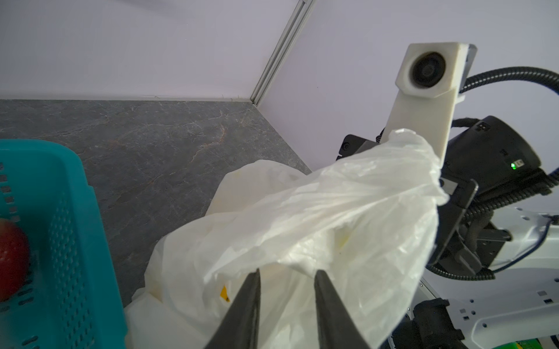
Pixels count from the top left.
How much more forward travel do the fingers need to be level with the teal basket seen at (60, 226) (cm)? Round it. Reply in plain English. -> The forward offset of the teal basket seen at (60, 226) from the gripper's fingertips along the gripper's pointing direction is 10 centimetres.
State the lateral offset of the teal basket seen at (60, 226) with respect to the gripper tips. I need it in cm. Round it. Reply in plain English. -> In the left-right direction, the teal basket seen at (60, 226) is displaced from the claw by 23 centimetres to the left.
